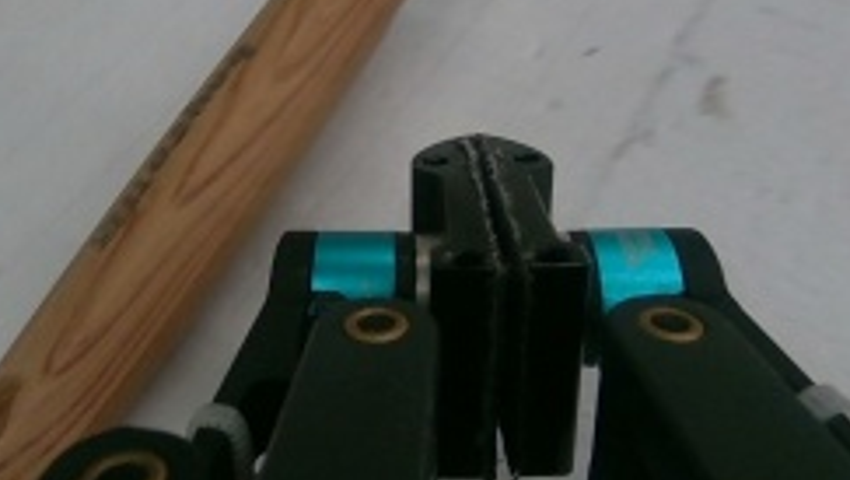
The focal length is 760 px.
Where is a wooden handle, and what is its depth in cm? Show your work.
Location: (110, 324)
Edge pixels: (95, 230), (196, 304)
Size in the image = sqrt((196 - 95)^2 + (304 - 230)^2) = 125 px
Real size ≈ 2.0 cm
Depth = focal length * real size / size in the image = 760 * 2.0 / 125 = 12.2 cm
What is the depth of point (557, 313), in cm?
7.6
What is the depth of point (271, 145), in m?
0.126
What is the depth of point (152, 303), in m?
0.115
